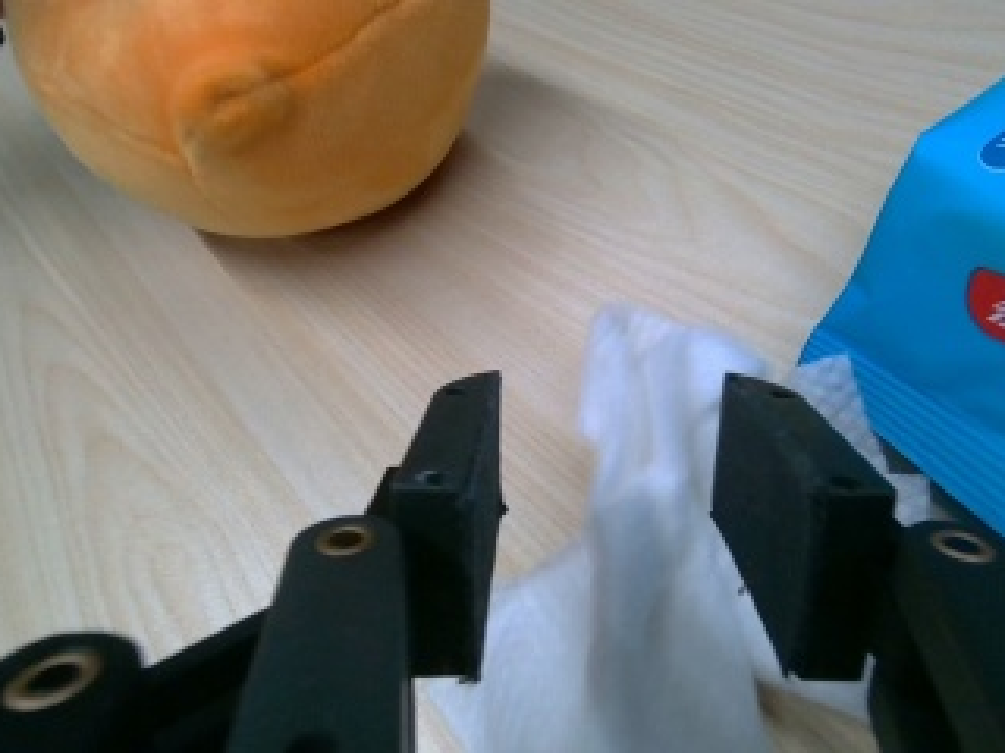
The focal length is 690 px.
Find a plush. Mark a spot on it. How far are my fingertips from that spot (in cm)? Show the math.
Where the fingertips would meet: pixel (596, 416), depth ~ 11.2 cm
Plush: pixel (262, 114), depth ~ 17.0 cm
Forward = object depth - fingertip depth = 17.0 - 11.2 = 5.8 cm
Right of the fingertips ~ -7.9 cm
Down from the fingertips ~ -7.2 cm
Straight-line distance = sqrt(forward**2 + right**2 + down**2) = sqrt(5.8**2 + (-7.9)**2 + (-7.2)**2) = 12.2 cm
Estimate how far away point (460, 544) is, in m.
0.072
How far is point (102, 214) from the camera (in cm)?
27.0
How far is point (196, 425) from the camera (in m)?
0.193
